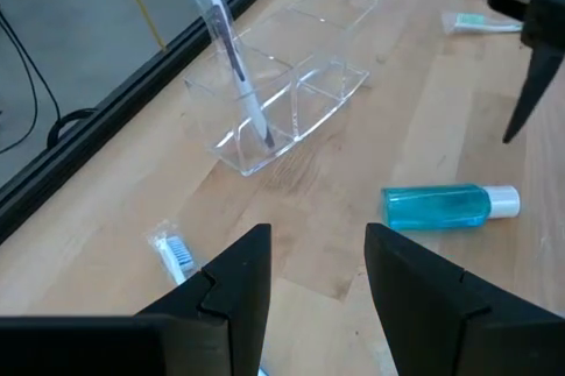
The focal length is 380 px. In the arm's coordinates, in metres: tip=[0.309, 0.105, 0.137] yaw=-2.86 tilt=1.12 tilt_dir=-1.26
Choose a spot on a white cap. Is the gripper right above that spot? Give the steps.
White cap: at (502, 193)
Going straight down, the gripper lands: below the picture
Offset right in the picture ≈ 0.136 m
Offset up in the picture ≈ 0.106 m
Picture right, in the arm's axes = (cos(yaw), sin(yaw)) = (cos(-2.86), sin(-2.86)) = (-0.961, -0.278)
Picture up, in the arm's axes = (-sin(yaw), cos(yaw)) = (0.278, -0.961)
Move = offset right × picture right + offset up × picture up = 0.136 × (-0.961, -0.278) + 0.106 × (0.278, -0.961) = (-0.101, -0.140) m
Target = tip + move = (0.309, 0.105) + (-0.101, -0.140) = (0.208, -0.035) m
Length of the move = √((-0.101)² + (-0.140)²) = 0.173 m
Lined up (within 0.02 m)? 0.173 ≥ 0.02, so no
